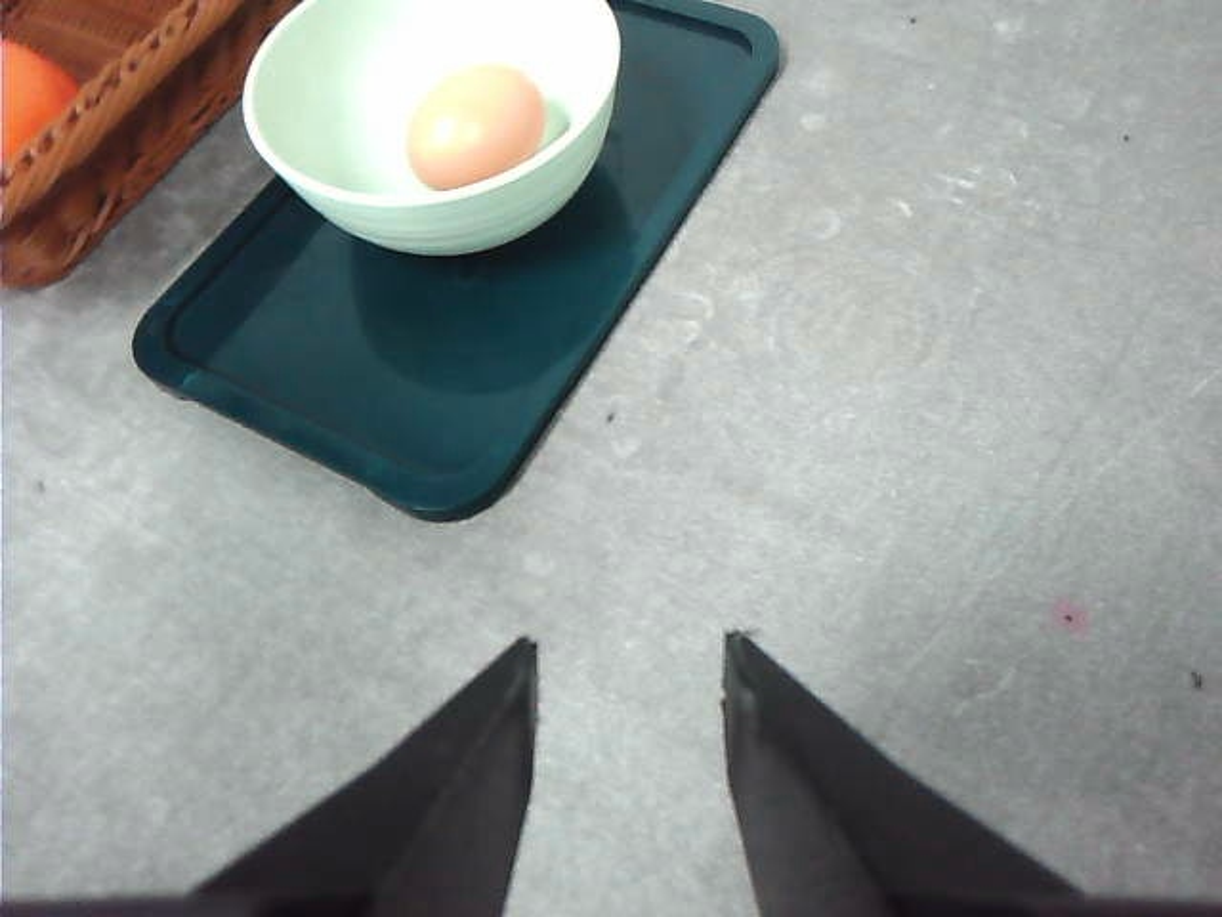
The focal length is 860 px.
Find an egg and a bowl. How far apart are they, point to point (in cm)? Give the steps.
Egg: pixel (478, 125), depth ≈ 31.5 cm
Bowl: pixel (340, 75), depth ≈ 33.4 cm
Gap in the image plane ≈ 6.2 cm
Depth gap = 33.4 - 31.5 = 1.9 cm
Straight-line distance = √(gap in the image plane² + depth gap²) = √(6.2² + 1.9²) = 6.5 cm
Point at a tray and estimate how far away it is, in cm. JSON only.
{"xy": [417, 373], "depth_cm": 31.5}
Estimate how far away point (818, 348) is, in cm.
31.2
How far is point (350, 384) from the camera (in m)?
0.32
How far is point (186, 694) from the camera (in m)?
0.27
